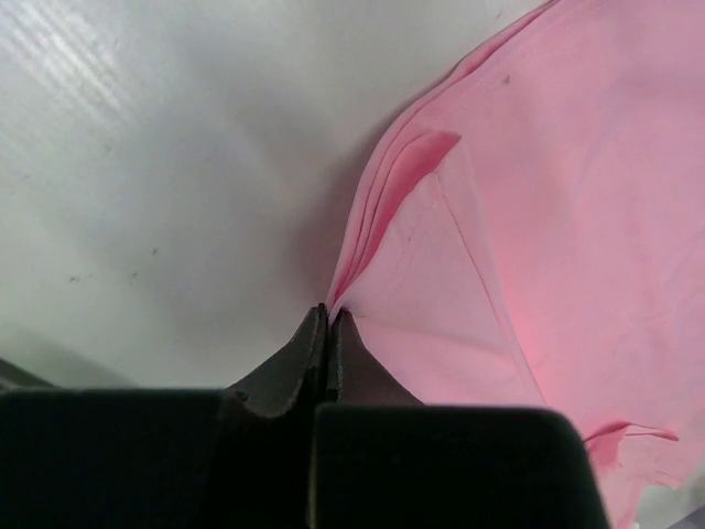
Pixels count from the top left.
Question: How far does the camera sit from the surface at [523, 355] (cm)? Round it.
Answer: 30 cm

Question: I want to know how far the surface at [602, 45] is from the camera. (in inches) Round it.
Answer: 8 in

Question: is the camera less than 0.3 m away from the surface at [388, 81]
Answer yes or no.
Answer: yes

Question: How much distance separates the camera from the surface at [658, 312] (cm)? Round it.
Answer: 33 cm

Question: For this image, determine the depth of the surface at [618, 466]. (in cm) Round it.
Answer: 45 cm

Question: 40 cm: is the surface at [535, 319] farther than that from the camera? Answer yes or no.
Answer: no

